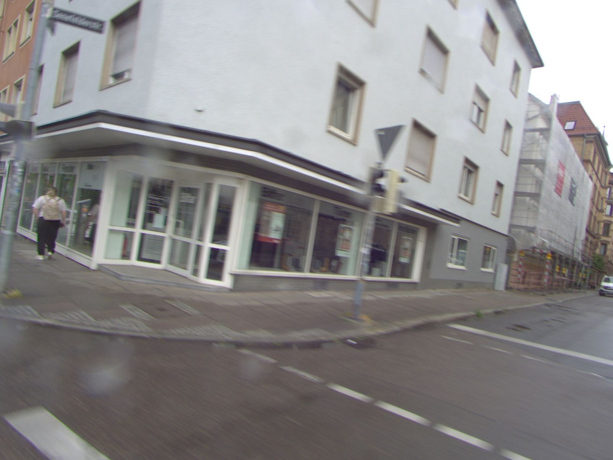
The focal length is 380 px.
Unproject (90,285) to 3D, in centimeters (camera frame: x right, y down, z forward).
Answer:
(-392, 98, 715)

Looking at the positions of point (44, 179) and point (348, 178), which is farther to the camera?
point (44, 179)

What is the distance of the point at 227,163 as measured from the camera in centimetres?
778

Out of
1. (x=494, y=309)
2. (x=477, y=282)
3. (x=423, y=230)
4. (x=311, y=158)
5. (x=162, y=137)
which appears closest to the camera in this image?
(x=162, y=137)

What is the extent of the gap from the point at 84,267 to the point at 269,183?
4.57 meters

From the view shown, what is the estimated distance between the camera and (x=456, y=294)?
14.2 meters

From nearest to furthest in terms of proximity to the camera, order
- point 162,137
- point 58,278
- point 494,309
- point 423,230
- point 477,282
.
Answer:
point 162,137 → point 58,278 → point 494,309 → point 423,230 → point 477,282

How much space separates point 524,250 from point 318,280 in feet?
65.8

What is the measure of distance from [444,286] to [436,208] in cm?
337

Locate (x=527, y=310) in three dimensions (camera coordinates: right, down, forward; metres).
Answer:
(8.57, 2.99, 14.03)

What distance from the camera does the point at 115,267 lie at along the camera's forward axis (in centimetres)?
857

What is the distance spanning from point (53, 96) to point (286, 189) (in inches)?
355

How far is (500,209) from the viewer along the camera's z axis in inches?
778

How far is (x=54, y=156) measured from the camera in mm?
11691

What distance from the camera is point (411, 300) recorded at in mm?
10856

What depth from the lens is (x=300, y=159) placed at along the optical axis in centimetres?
767

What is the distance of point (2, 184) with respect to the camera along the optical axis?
1776 centimetres

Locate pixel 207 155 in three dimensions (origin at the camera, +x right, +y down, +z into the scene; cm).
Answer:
(-196, -143, 774)

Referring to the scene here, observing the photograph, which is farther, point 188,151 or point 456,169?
point 456,169

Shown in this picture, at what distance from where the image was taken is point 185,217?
390 inches

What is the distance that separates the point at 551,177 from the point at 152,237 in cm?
2375

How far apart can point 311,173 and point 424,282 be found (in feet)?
26.7

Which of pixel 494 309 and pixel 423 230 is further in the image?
pixel 423 230
